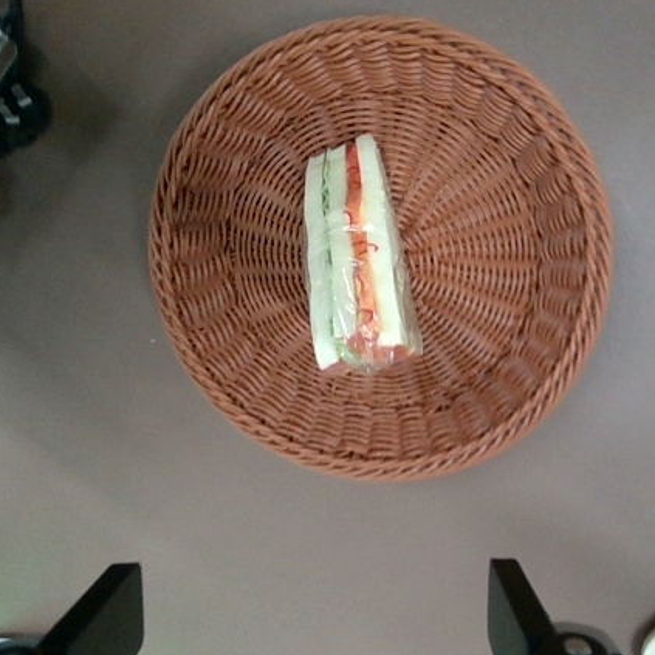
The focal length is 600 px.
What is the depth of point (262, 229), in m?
0.417
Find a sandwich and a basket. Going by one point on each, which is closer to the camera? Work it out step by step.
Sandwich: pixel (356, 257), depth ≈ 33.0 cm
Basket: pixel (522, 188), depth ≈ 39.8 cm
Comparison: 33.0 < 39.8
Answer: sandwich
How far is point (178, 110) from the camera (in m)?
0.414
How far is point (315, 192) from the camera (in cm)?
36.7
